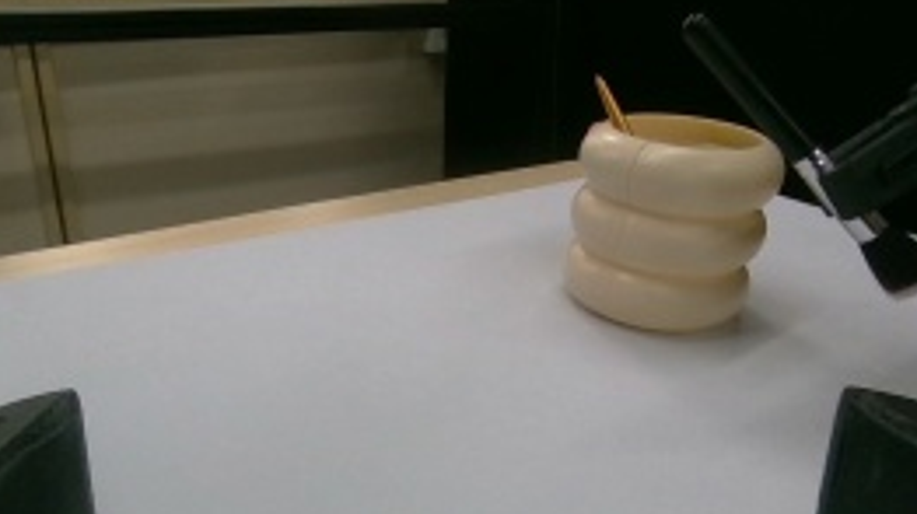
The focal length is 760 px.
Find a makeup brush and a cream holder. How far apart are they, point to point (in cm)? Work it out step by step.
Makeup brush: pixel (908, 267), depth ≈ 30.9 cm
Cream holder: pixel (687, 176), depth ≈ 36.4 cm
Difference in the image plane ≈ 8.5 cm
Depth difference = 36.4 - 30.9 = 5.5 cm
Total distance = sqrt(difference in the image plane^2 + depth difference^2) = sqrt(8.5^2 + 5.5^2) = 10.1 cm
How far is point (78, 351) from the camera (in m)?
0.372
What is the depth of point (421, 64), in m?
1.854
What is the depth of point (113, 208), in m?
1.565
